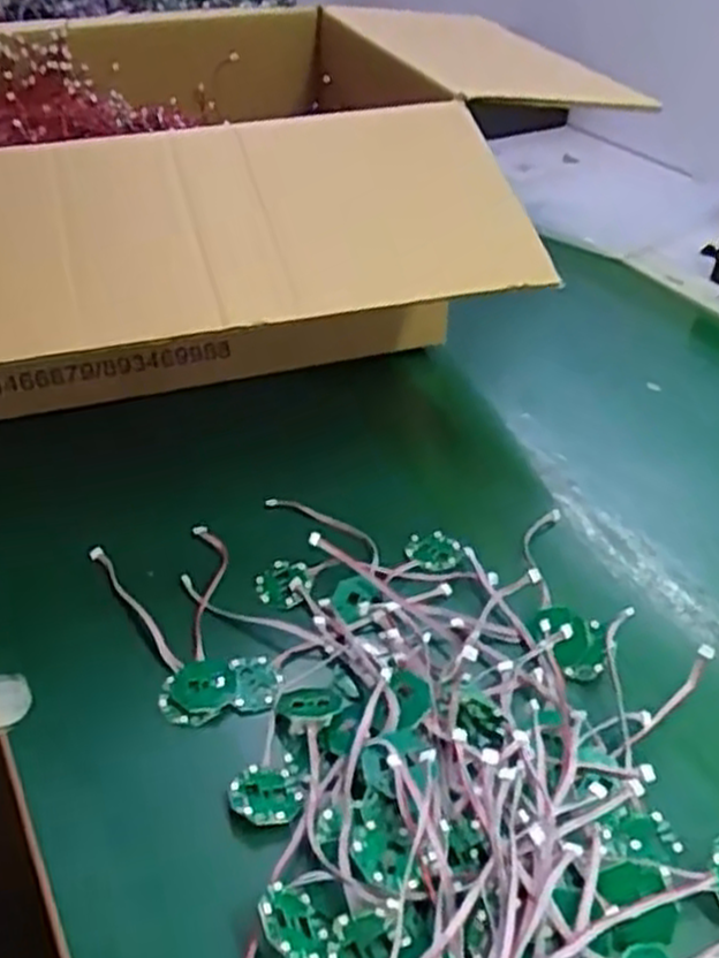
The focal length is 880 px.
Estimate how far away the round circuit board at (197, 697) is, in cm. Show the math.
Edges: (160, 694), (235, 694)
Real span: about 4.0 cm
Span in the image = 235 - 160 = 75 px
Depth = focal length * real span / span in the image = 880 * 4.0 / 75 = 46.9 cm
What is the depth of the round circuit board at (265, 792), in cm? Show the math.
Edges: (227, 796), (303, 796)
Real span: about 3.6 cm
Span in the image = 303 - 227 = 76 px
Depth = focal length * real span / span in the image = 880 * 3.6 / 76 = 41.7 cm
